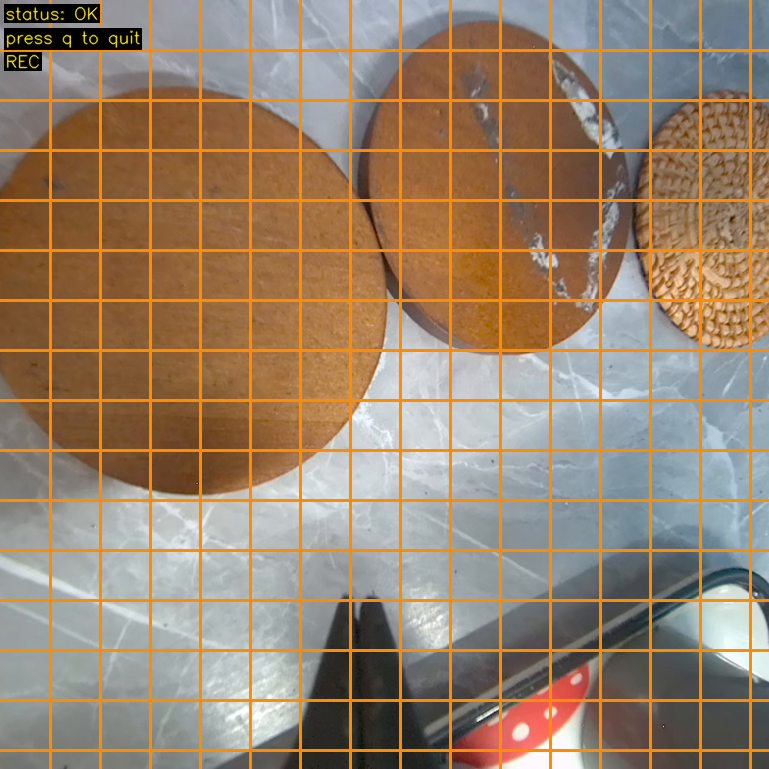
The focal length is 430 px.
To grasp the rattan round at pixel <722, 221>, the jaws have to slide right.
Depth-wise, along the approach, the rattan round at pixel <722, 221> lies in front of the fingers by 0.141 m.
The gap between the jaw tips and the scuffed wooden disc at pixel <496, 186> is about 0.137 m.
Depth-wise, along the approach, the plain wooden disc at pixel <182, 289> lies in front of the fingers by 0.059 m.
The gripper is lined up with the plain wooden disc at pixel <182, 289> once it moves 0.049 m left and 0.054 m up.
